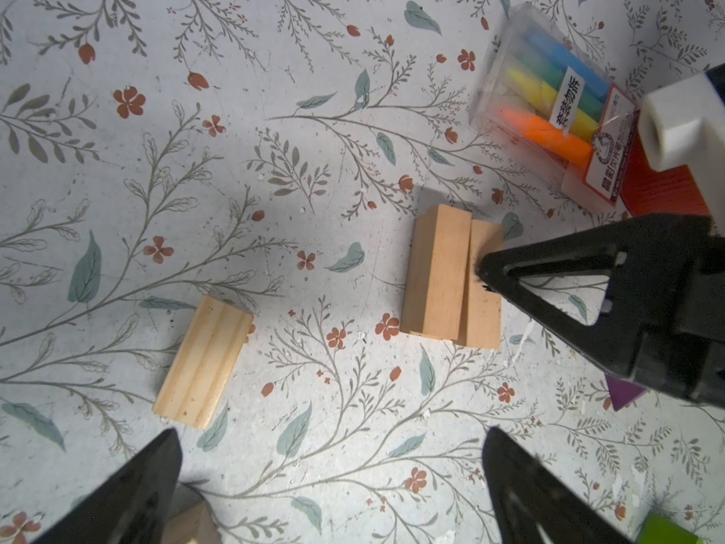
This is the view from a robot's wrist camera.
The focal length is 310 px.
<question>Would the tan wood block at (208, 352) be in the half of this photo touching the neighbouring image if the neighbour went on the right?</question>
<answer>No.</answer>
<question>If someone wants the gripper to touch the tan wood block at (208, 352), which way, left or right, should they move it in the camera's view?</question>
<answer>Left.</answer>
